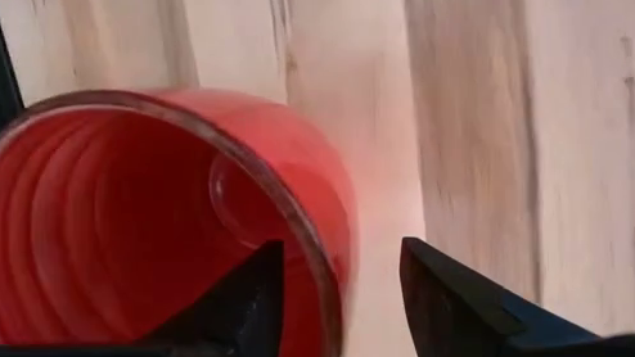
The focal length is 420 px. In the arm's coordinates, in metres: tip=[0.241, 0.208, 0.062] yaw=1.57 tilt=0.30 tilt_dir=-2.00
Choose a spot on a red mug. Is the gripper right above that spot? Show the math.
Red mug: at (133, 186)
Where the gripper would land: (375, 191)
Offset right in the image: about -0.075 m
Offset up in the image: about 0.010 m
Image right, in the arm's axes = (cos(yaw), sin(yaw)) = (cos(1.57), sin(1.57)) = (0.001, 1.000)
Image up, in the arm's axes = (-sin(yaw), cos(yaw)) = (-1.000, 0.001)
Move = offset right * image right + offset up * image up = -0.075 * (0.001, 1.000) + 0.010 * (-1.000, 0.001) = (-0.010, -0.075) m
New position = tip + move = (0.241, 0.208) + (-0.010, -0.075) = (0.231, 0.133) m
Length of the move = sqrt((-0.010)^2 + (-0.075)^2) = 0.076 m
Lined up (within 0.02 m)? 0.076 >= 0.02, so no
